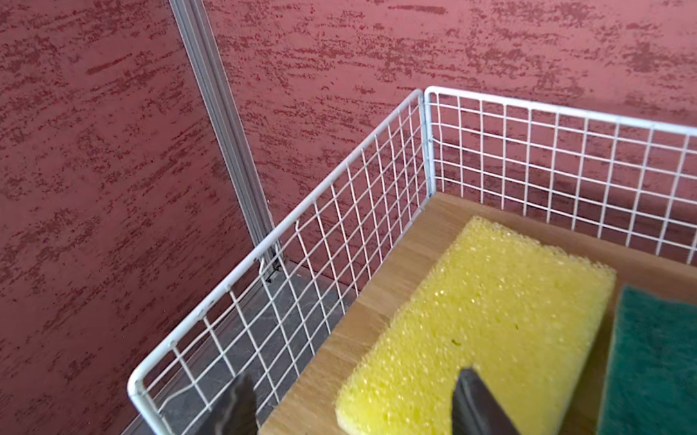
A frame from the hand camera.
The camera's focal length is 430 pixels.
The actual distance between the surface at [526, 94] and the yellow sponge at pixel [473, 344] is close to 301 mm.
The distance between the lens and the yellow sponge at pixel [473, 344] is 181 mm.
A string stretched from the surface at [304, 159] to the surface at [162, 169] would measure 213 mm.
